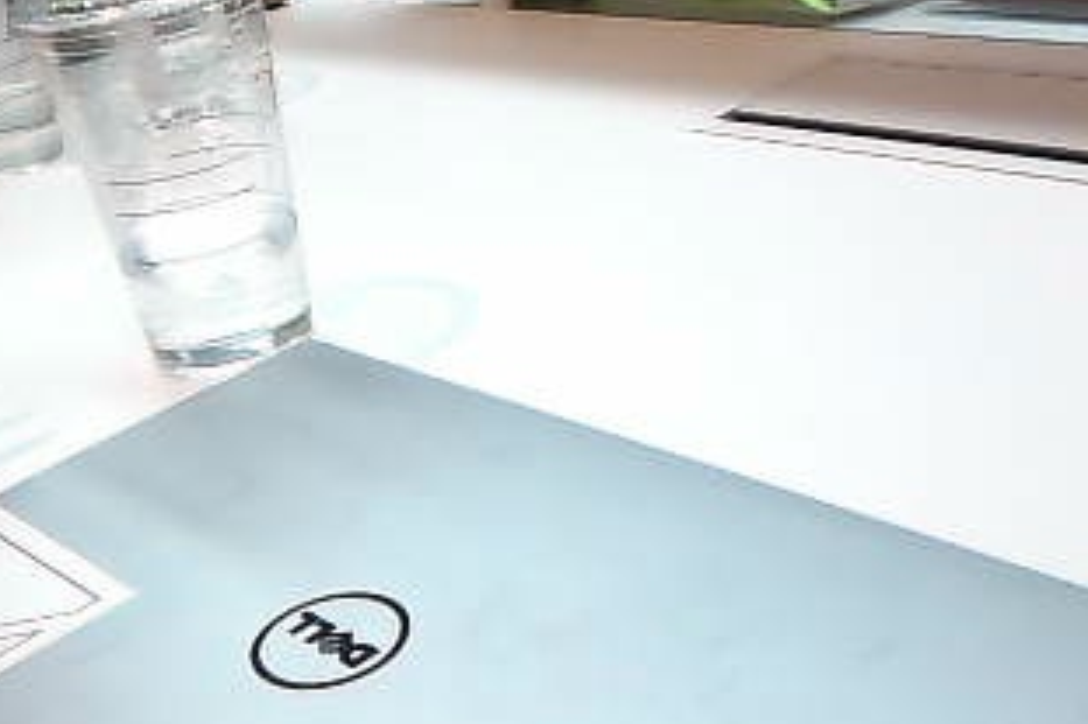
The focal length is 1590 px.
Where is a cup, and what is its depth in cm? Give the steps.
Position in the image: (145, 36)
Endpoints: (89, 174), (275, 105)
Size in pixels = √((275 − 89)² + (174 − 105)²) = 198 px
Actual size ≈ 7.2 cm
Depth = focal length × actual size ÷ size in pixels = 1590 × 7.2 ÷ 198 = 57.8 cm
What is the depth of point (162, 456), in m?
0.500
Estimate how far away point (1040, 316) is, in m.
0.515
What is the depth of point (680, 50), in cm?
87.7
